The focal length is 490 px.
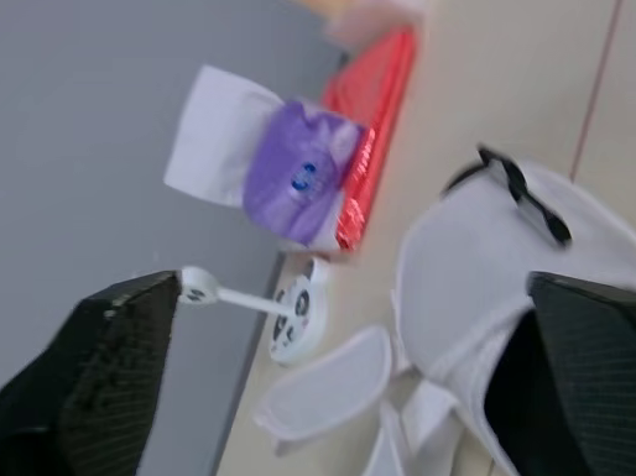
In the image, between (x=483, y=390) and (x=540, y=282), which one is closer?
(x=540, y=282)

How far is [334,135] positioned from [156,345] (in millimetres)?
371

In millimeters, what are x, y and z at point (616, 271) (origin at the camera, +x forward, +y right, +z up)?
(145, 89, -10)

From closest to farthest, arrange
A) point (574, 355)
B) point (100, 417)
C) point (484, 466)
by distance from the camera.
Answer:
point (100, 417) → point (574, 355) → point (484, 466)

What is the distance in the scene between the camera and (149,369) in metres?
0.08

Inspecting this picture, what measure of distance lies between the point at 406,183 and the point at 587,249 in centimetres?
23.1

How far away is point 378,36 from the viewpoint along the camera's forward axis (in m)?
0.51

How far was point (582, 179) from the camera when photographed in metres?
0.22

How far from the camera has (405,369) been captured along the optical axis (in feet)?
0.71

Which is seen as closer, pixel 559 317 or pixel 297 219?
pixel 559 317

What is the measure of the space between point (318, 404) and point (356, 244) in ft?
0.68

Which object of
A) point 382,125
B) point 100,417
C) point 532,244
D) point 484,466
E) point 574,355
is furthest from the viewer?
point 382,125

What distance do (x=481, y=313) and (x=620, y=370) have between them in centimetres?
9.2

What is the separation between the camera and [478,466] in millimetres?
216

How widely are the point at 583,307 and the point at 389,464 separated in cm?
14.1

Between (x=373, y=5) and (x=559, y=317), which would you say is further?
(x=373, y=5)

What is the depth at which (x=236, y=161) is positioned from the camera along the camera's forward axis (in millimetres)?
470

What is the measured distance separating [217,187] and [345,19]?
21.5 cm

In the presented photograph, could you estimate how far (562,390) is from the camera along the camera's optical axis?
0.09 m

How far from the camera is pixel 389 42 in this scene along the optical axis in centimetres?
46.1

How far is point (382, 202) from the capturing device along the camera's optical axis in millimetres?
405

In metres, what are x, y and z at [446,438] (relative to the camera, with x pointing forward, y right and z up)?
(0.224, 0.059, -0.093)

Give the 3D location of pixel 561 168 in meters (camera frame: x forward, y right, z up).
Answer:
(0.235, 0.117, 0.033)
